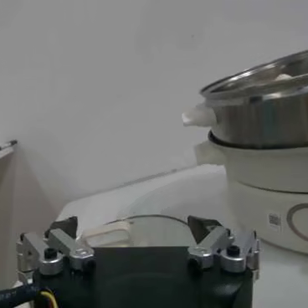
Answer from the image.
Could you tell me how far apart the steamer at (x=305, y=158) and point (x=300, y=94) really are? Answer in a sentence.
They're about 2.7 inches apart.
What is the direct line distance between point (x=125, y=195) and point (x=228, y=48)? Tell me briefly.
Roughly 17.5 inches.
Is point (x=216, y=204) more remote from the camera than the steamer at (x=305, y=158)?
Yes.
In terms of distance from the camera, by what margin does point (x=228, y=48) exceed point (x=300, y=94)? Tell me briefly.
Looks like 16.3 inches.
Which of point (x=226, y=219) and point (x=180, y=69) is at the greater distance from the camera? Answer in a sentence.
The more distant is point (x=180, y=69).
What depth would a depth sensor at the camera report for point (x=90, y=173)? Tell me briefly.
30.4 inches.
